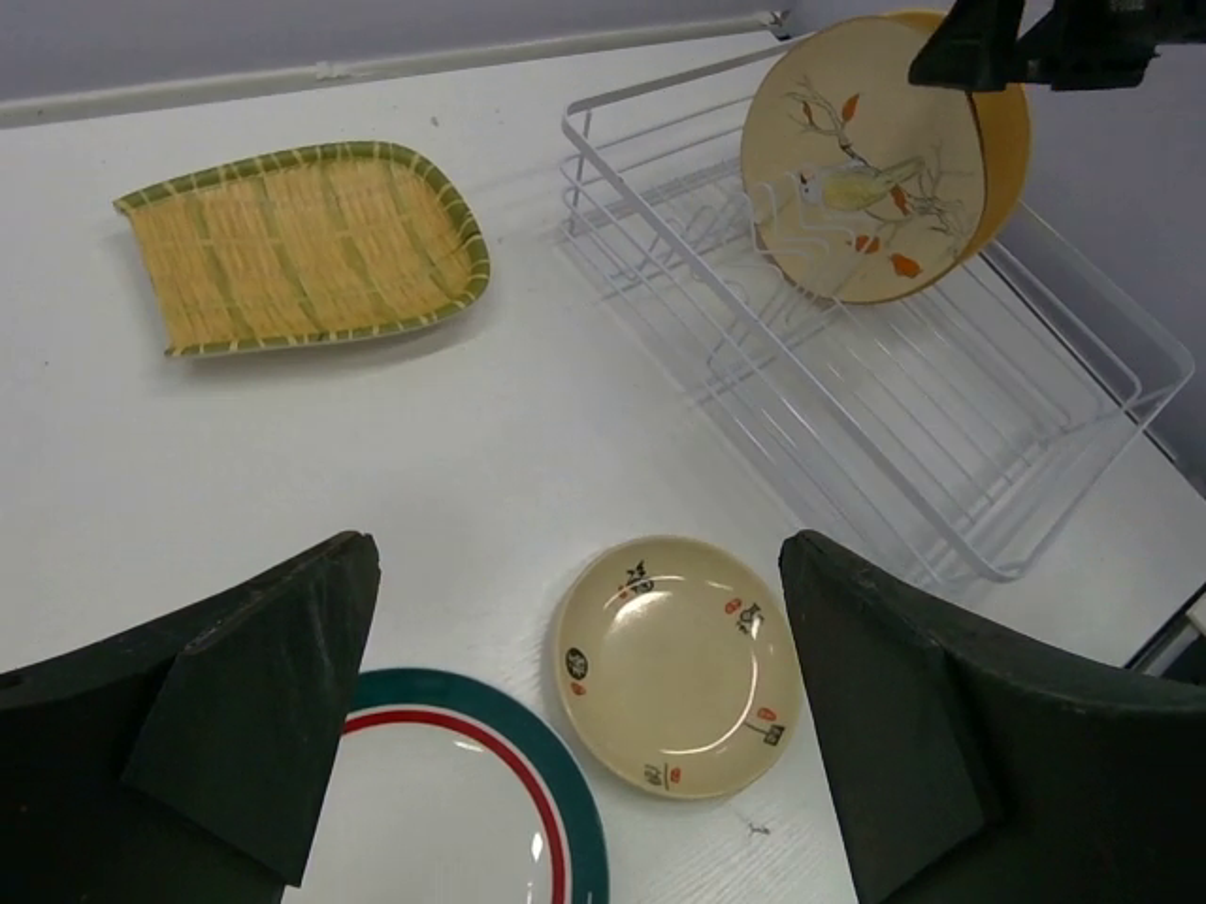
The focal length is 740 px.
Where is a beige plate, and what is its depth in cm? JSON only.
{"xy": [679, 665], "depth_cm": 43.3}
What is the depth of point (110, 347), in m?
0.43
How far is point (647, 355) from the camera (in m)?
0.55
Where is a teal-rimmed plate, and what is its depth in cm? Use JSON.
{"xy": [453, 810], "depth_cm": 36.3}
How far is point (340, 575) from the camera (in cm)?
13.0
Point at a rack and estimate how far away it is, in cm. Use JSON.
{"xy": [1056, 424], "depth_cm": 63.1}
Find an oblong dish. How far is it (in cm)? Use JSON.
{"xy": [302, 245], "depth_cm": 49.5}
